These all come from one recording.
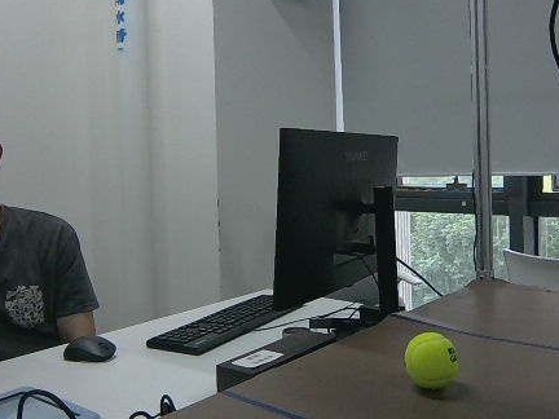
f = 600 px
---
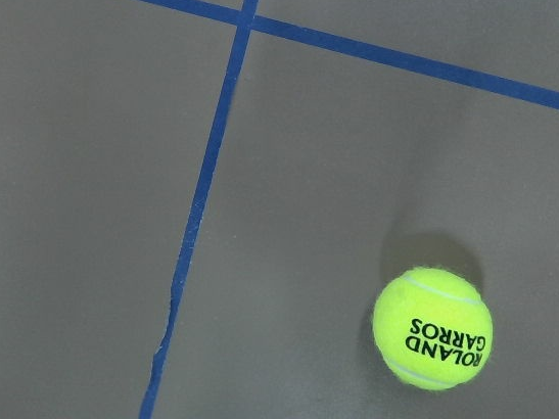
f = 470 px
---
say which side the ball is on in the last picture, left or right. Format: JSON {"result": "right"}
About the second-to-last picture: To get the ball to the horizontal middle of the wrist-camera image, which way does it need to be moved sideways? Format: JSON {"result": "left"}
